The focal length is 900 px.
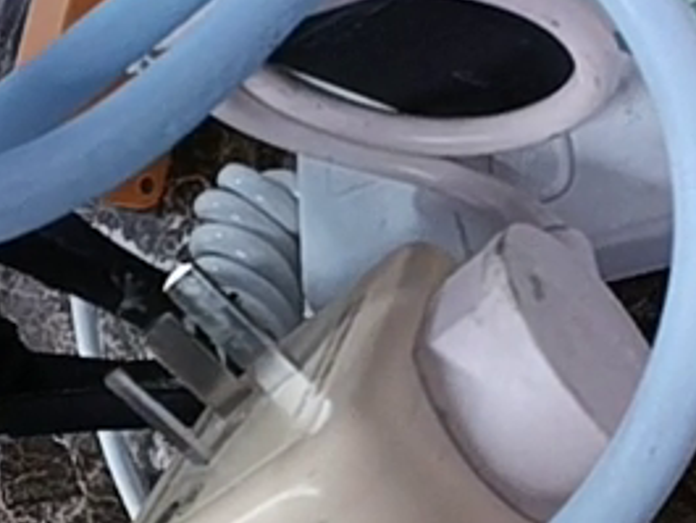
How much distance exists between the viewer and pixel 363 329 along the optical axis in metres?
0.106

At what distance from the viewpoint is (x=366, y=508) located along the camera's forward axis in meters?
0.090

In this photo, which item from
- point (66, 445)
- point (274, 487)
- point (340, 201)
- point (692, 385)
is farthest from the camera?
point (66, 445)

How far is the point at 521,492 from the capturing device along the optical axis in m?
0.096

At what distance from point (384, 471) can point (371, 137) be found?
0.188 feet

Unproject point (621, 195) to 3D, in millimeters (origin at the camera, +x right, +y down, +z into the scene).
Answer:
(49, -12, 156)

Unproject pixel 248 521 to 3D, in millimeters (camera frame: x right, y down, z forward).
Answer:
(-11, 28, 94)

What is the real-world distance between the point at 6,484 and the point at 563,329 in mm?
290

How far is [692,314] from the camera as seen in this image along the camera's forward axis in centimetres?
7.0

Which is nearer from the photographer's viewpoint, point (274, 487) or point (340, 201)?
point (274, 487)

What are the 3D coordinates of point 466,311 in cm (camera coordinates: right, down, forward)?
(1.3, 0.6, 10.1)

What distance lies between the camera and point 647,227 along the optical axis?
0.499ft

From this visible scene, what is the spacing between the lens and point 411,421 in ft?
0.312

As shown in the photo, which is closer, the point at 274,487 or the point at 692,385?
the point at 692,385

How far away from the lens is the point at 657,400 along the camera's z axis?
0.070 meters

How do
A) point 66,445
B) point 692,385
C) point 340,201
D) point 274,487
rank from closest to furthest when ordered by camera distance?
1. point 692,385
2. point 274,487
3. point 340,201
4. point 66,445

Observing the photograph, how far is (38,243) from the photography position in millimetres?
149

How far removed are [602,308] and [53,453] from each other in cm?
24.9

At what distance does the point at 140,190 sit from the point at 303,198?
0.102 metres

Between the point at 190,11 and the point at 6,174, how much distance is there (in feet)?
0.083

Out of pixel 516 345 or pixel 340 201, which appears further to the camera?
pixel 340 201

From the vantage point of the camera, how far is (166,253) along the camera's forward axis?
11.07 inches

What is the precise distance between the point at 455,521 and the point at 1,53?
381 mm
